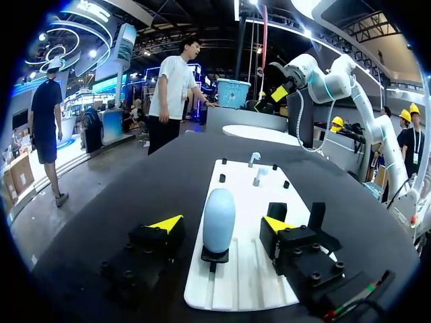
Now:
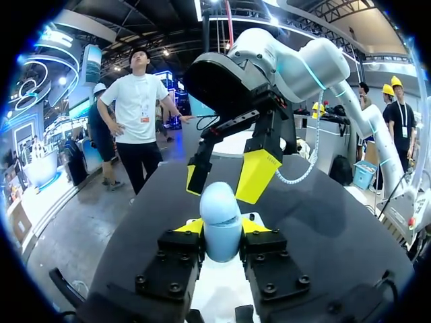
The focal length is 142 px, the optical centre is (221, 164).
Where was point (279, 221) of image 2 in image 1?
[297, 177]
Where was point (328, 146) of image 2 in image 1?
[341, 160]
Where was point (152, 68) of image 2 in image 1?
hidden
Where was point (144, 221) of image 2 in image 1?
[172, 159]
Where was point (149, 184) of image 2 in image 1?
[178, 141]
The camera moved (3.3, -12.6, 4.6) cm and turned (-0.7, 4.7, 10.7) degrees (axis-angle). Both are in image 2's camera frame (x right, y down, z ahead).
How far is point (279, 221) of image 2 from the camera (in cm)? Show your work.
Same point in image 1: (297, 177)
Lens distortion: too large to triangulate
Depth ≈ 27.1 cm
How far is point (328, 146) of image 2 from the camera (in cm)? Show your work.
Same point in image 1: (341, 160)
Lens distortion: too large to triangulate
Depth ≈ 155.2 cm
